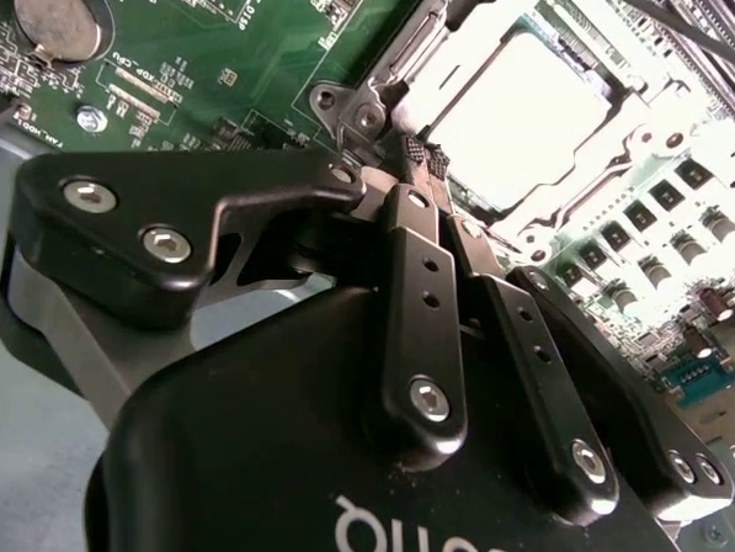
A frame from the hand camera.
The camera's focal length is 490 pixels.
Depth difference? the cover near column 416, row 51 vs. the point at column 159, row 353. Measure in inches.
2.1
What's the depth to the cpu near column 518, row 109 in inches?
5.4
What depth does the camera see the point at column 541, row 417 at in inches?
3.1
